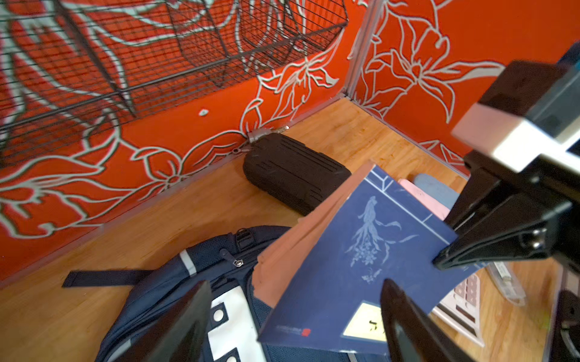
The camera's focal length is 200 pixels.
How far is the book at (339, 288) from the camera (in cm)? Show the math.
True span ≈ 13.6 cm
Opposite edges: (278, 345), (426, 208)
Span in the image = √((426 - 278)² + (345 - 208)²) = 202 px
Depth = focal length · true span / span in the image = 200 · 13.6 / 202 = 13.5 cm
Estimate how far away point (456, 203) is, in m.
0.17
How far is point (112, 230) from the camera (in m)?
0.42
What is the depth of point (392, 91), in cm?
72.3
